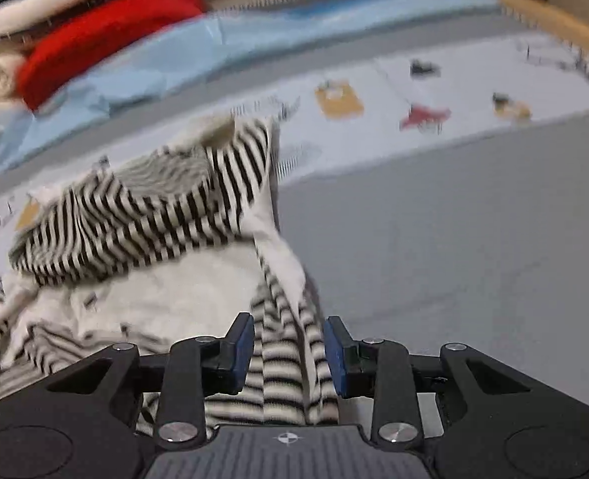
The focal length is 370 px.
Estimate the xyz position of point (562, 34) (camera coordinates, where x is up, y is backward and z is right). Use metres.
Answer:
(0.439, -0.554, 0.579)

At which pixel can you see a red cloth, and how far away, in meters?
[103,35], 0.751 meters

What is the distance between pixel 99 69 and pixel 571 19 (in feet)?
3.732

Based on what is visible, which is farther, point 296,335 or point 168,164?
point 168,164

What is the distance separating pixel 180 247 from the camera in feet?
1.319

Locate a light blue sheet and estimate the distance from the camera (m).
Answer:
(218, 46), 0.756 m

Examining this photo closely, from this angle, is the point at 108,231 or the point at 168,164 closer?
the point at 108,231

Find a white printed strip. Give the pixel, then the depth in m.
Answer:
[418,100], 0.510 m

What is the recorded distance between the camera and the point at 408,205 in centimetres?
37.9

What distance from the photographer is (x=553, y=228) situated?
30.8cm

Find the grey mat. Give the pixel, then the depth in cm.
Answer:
(467,250), 32.3 cm

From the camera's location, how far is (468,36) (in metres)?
0.639

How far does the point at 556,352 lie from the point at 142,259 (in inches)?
16.77

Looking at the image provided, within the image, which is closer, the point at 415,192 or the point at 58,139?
the point at 415,192

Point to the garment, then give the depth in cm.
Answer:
(153,220), 39.7 cm

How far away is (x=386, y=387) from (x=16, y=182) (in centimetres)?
101.7

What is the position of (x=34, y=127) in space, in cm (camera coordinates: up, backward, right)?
(32.7, -85.8, -75.5)

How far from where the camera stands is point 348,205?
402mm

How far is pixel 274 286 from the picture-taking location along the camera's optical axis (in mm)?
323

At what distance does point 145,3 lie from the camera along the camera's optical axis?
77.5 cm

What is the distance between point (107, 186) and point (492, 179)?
46.2 cm

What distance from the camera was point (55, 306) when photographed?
15.71 inches
